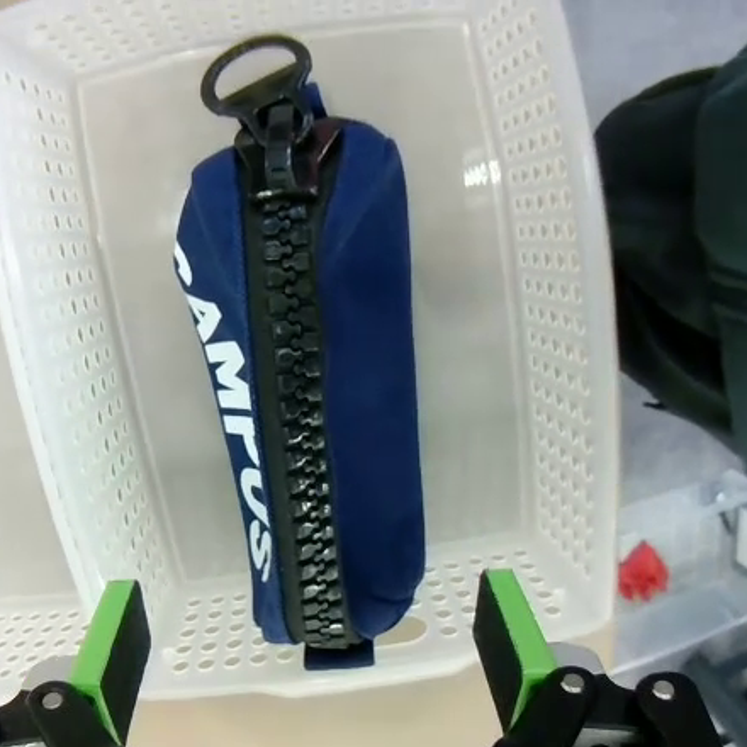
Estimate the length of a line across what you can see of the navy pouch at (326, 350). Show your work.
True size ≈ 8.2 cm
Edge pixels: (205, 356), (410, 346)
Apparent size = √((410 − 205)² + (356 − 346)²) = 205 px
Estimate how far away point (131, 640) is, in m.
0.124
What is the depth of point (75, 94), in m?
0.244
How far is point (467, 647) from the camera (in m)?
0.240
